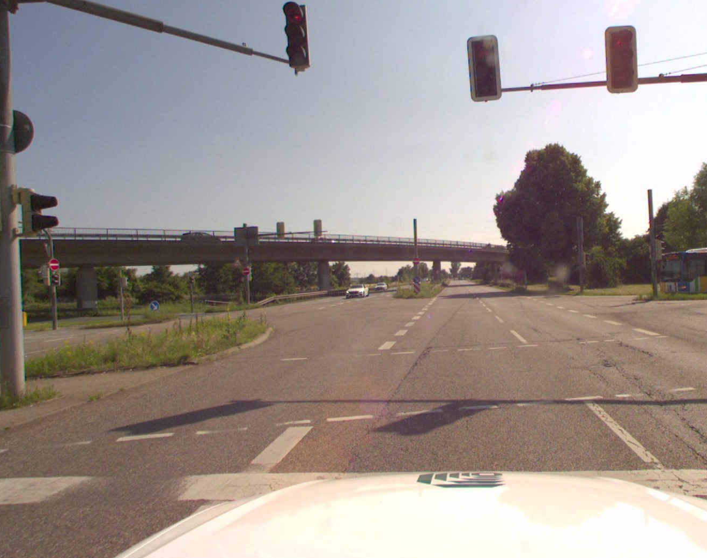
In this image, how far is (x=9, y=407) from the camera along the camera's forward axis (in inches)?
305

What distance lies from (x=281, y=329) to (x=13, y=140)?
10718 millimetres

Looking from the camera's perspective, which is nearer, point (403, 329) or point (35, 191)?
point (35, 191)

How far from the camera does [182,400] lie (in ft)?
24.4

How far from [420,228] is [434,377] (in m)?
35.0

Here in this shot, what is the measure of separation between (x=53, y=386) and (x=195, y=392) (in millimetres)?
2024

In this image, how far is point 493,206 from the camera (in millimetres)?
51718

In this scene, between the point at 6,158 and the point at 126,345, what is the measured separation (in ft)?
15.5

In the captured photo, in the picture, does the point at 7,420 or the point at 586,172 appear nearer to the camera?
the point at 7,420

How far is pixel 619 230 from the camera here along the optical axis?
1859 inches

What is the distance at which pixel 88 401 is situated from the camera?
25.3 feet

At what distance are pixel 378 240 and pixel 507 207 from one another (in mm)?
28001

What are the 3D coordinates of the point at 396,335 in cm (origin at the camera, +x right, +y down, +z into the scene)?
(124, 153, 1420)

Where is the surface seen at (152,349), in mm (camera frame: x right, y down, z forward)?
(-3925, 1422, 11575)

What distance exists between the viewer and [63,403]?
7740mm

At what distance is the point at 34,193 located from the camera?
8011mm

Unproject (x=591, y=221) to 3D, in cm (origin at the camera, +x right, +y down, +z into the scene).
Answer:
(2256, -543, 4595)

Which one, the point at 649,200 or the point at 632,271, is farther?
the point at 632,271

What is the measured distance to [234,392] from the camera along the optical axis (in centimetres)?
771

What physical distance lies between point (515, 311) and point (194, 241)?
1643 inches

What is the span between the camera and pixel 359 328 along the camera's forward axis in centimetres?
1700

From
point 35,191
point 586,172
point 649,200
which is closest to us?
point 35,191

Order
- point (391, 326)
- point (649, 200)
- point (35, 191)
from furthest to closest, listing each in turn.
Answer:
1. point (649, 200)
2. point (391, 326)
3. point (35, 191)
